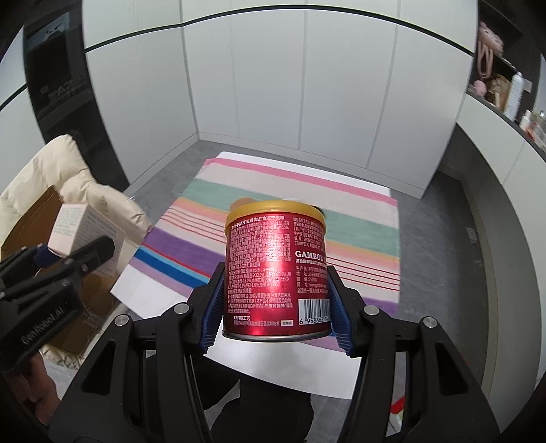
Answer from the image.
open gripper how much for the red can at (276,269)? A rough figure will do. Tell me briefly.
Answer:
About 5 cm across.
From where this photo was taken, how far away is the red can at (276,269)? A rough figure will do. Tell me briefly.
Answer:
Approximately 8 cm.
